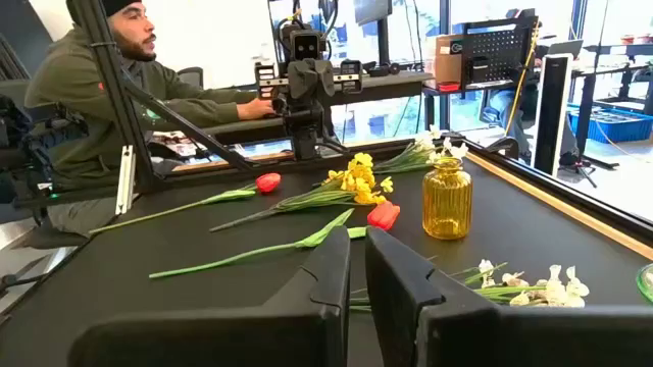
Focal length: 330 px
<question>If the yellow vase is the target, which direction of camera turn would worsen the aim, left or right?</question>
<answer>Left.</answer>
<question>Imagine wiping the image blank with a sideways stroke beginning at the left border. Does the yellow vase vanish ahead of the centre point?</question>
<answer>No.</answer>
